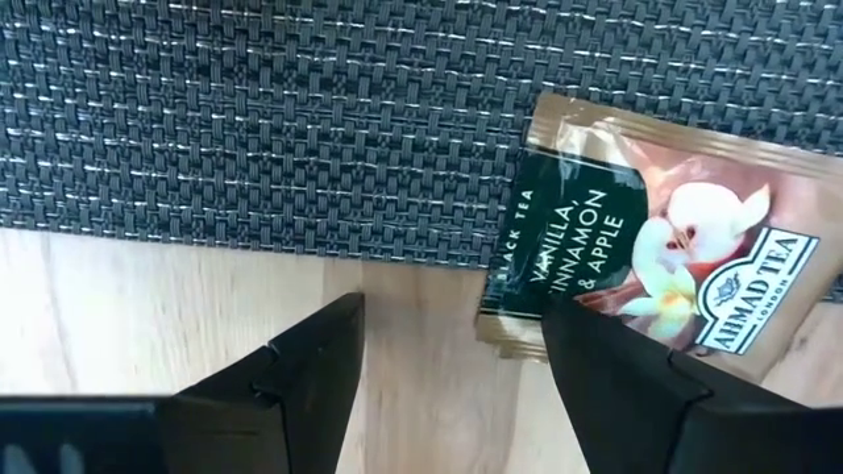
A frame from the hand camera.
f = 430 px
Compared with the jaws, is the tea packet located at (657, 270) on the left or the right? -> right
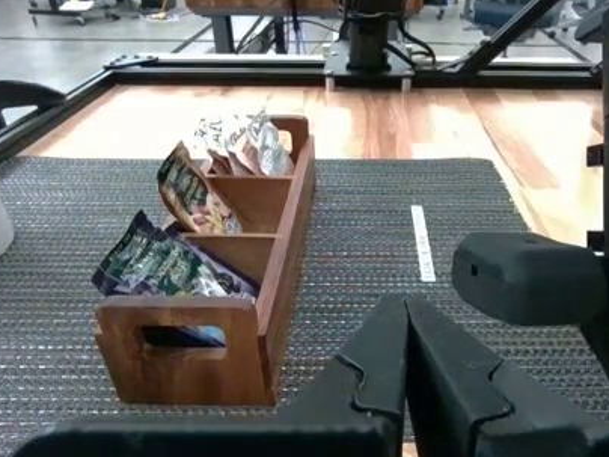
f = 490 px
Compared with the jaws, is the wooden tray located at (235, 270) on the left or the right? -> left
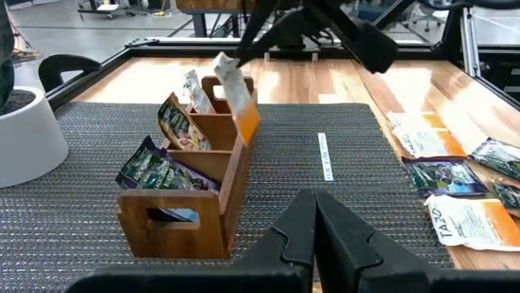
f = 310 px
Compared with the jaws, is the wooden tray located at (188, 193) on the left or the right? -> left
